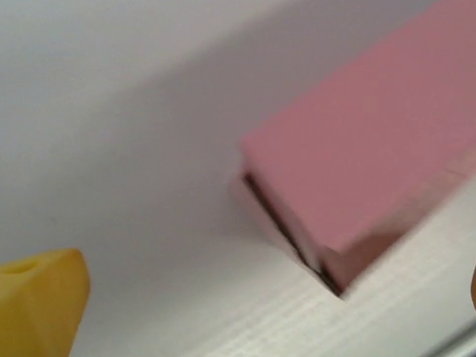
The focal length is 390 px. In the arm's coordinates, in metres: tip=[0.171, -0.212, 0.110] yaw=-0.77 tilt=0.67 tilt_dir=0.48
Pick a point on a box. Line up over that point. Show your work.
Box: pixel (421, 128)
Going straight down, the gripper lands at: (241, 233)
Gap right in the picture ~ 0.038 m
Gap up in the picture ~ 0.037 m
Picture right, in the arm's axes = (cos(yaw), sin(yaw)) = (cos(-0.77), sin(-0.77)) = (0.718, -0.696)
Picture up, in the arm's axes = (-sin(yaw), cos(yaw)) = (0.696, 0.718)
Move = gap right * picture right + gap up * picture up = 0.038 * (0.718, -0.696) + 0.037 * (0.696, 0.718) = (0.053, 0.000) m
Goal = tip + move = (0.171, -0.212) + (0.053, 0.000) = (0.224, -0.212) m
Distance to move = sqrt(0.053**2 + 0.000**2) = 0.053 m
Already lined up (within 0.02 m)? 0.053 >= 0.02, so no
